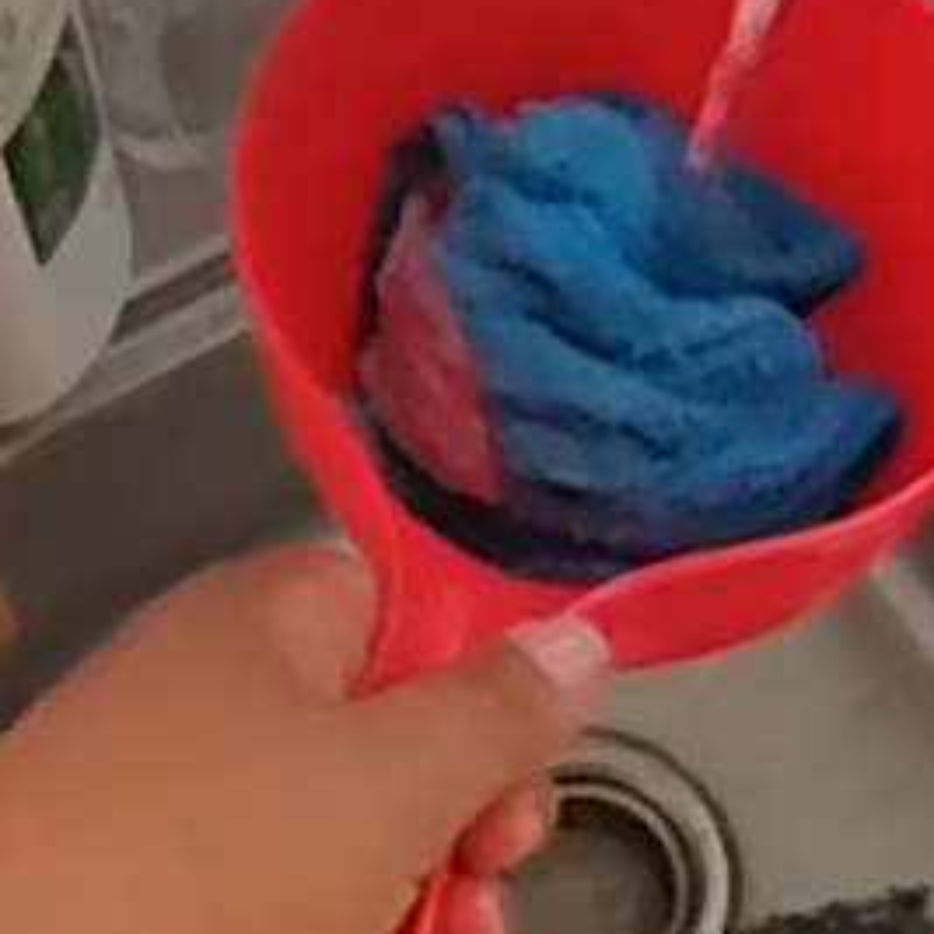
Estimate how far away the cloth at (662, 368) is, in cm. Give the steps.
Edges: (355, 404), (898, 404)
Actual size ~ 10.5 cm
Size in the image = 898 - 355 = 543 px
Focal length ~ 2320 px
Depth = focal length * actual size / size in the image = 2320 * 10.5 / 543 = 44.9 cm
